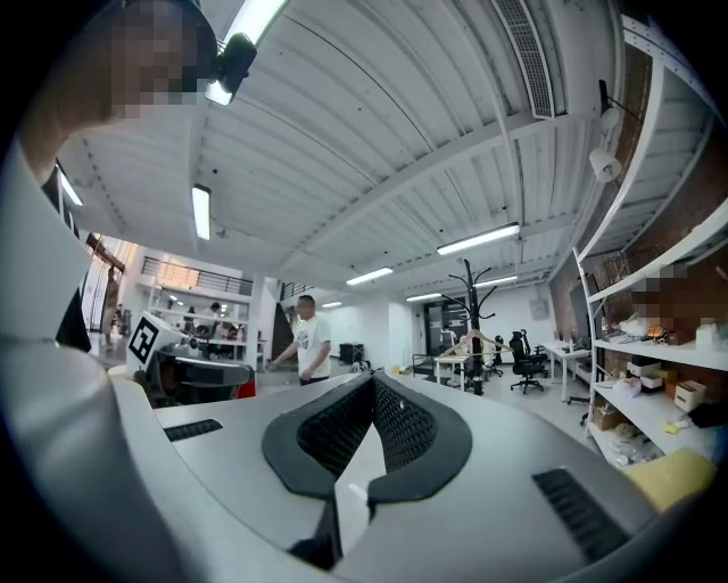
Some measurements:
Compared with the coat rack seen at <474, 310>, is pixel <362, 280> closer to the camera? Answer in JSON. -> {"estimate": false}
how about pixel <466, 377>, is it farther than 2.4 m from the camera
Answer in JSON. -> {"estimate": true}
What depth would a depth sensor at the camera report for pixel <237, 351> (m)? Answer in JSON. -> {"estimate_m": 3.36}
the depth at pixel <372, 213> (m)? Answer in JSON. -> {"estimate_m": 2.32}
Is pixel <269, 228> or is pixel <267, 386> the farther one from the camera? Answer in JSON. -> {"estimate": "pixel <267, 386>"}
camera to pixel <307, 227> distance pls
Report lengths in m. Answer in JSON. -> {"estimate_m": 2.61}
